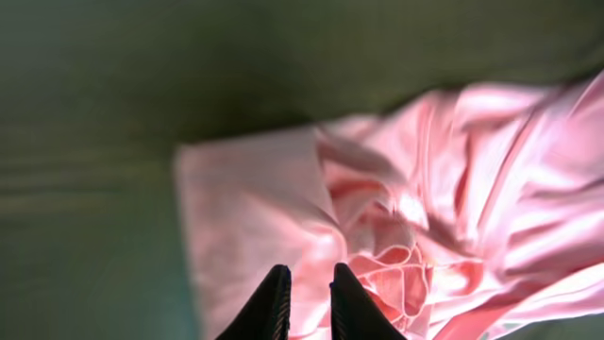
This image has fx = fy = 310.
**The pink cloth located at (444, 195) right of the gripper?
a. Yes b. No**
a. Yes

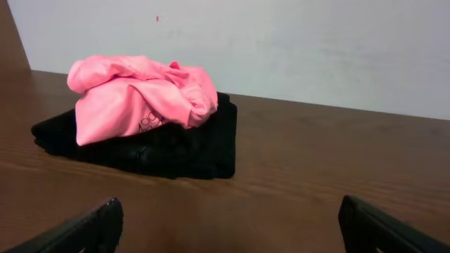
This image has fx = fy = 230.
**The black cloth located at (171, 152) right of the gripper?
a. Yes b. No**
b. No

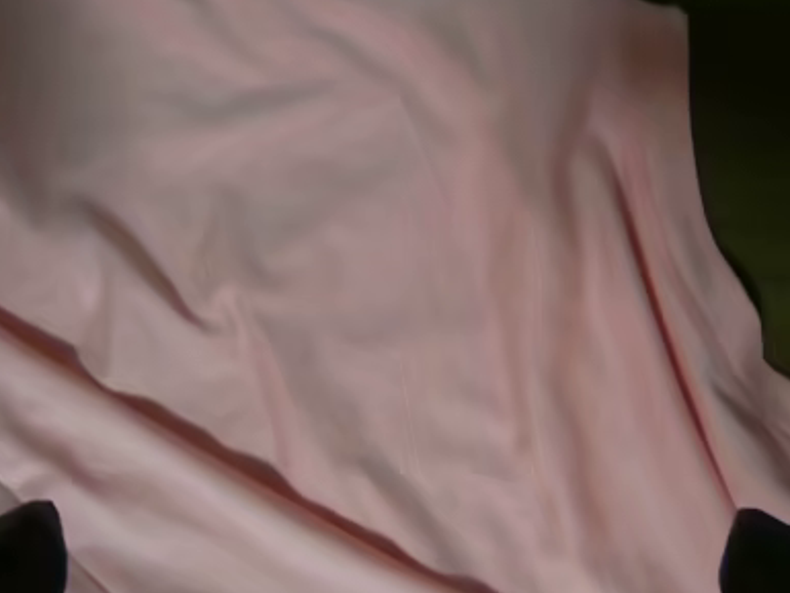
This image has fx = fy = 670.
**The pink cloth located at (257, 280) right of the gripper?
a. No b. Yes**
a. No

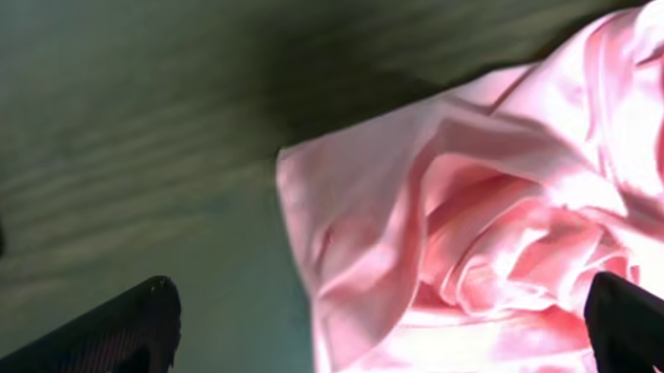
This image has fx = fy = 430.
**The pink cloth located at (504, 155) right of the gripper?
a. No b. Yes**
b. Yes

